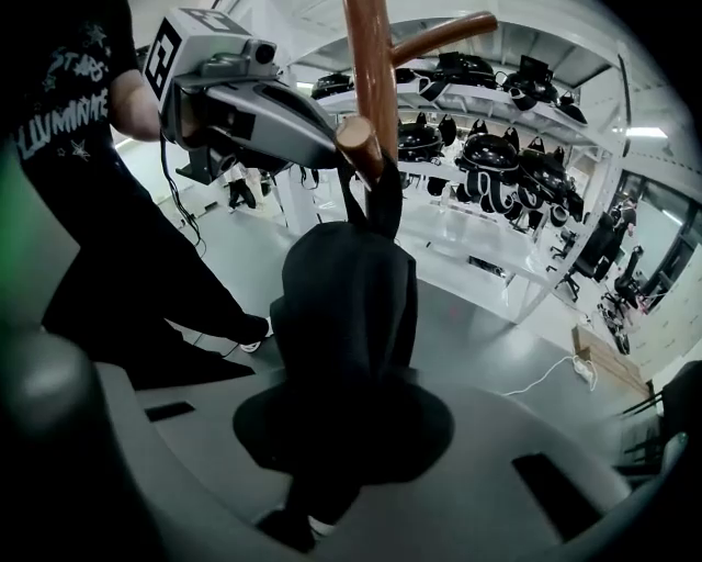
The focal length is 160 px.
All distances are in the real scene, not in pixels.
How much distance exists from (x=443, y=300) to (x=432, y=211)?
72.8 cm

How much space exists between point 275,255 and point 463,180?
1596 millimetres

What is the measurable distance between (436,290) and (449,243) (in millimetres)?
390

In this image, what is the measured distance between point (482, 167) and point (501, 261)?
52.5cm

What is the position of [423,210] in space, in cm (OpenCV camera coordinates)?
(58.8, -57.9, 125.0)

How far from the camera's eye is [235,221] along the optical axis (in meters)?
2.336

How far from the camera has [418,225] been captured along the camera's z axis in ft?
3.478

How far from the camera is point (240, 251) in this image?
164.8cm

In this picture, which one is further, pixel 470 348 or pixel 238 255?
pixel 238 255

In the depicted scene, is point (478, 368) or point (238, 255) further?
point (238, 255)

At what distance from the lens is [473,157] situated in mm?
626

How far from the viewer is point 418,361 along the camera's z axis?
0.809 m

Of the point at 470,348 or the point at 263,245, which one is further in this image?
the point at 263,245

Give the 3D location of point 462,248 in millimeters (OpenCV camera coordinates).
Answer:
(655, -189, 878)

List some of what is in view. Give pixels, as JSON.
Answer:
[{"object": "peg", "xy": [359, 142]}]

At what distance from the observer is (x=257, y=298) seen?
46.15 inches

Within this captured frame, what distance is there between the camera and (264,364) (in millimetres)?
790

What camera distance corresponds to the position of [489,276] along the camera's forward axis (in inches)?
52.33
